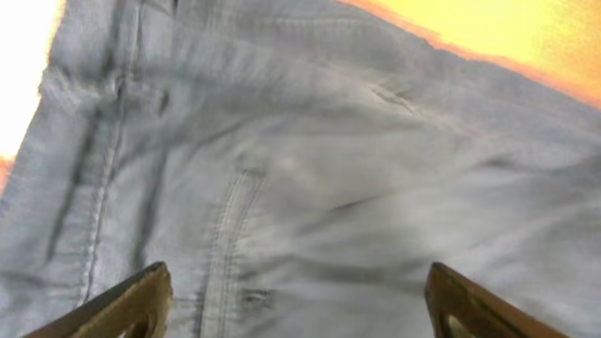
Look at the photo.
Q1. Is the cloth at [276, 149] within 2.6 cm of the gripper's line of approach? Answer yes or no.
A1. yes

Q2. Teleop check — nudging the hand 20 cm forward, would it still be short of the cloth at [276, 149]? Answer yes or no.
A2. no

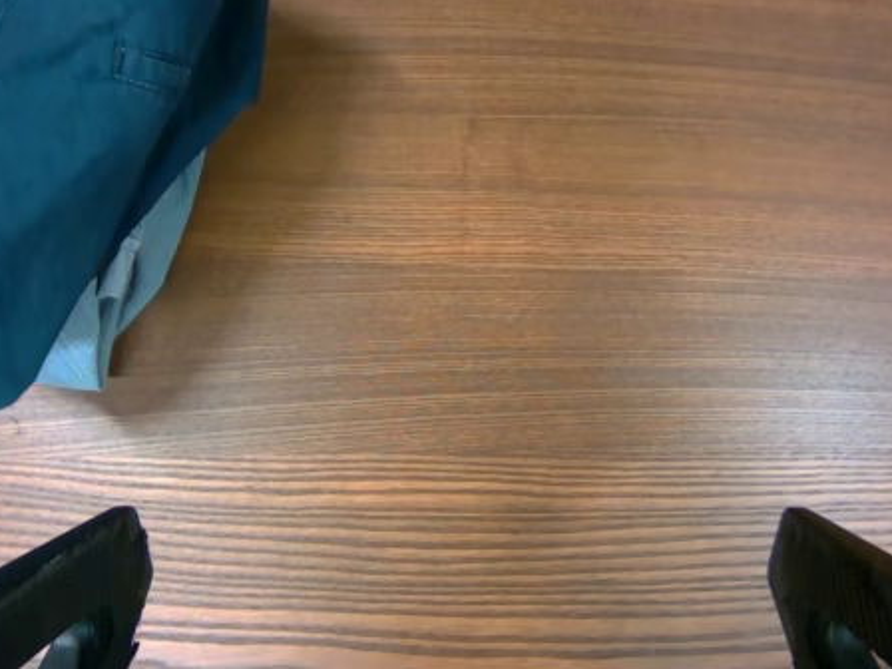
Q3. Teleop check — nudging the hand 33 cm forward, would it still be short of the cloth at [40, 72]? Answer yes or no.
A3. no

